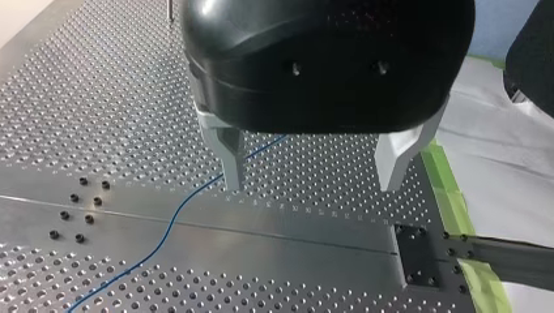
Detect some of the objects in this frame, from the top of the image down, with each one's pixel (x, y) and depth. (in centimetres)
black metal bracket: [418, 266], 54.6 cm
green tape: [488, 292], 53.5 cm

